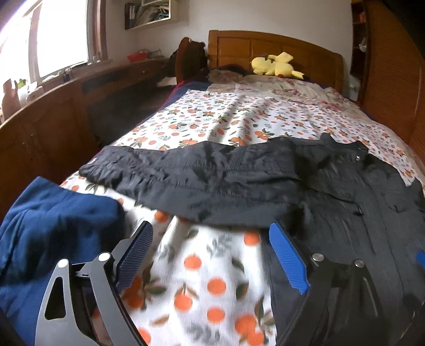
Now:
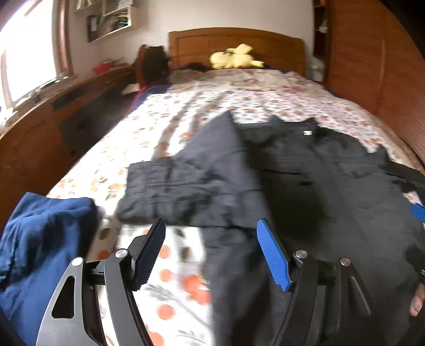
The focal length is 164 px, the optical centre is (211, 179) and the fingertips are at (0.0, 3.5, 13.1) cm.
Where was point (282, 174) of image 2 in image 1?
[338, 200]
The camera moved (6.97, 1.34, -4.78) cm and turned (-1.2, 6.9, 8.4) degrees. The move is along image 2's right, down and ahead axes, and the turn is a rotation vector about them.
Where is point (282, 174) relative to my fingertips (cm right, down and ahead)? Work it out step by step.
Same point in image 1: (338, 200)
Lens distortion: too large to triangulate
Estimated depth ≈ 30.5 cm
Right of the camera ≈ 14.2 cm
Down from the camera ≈ -0.9 cm
Offset = (right, down, depth) − fingertips = (14.2, -0.9, 30.5) − (0.0, 3.5, 13.1) = (14.2, -4.4, 17.4) cm
Would the fingertips close on that exact spot? no
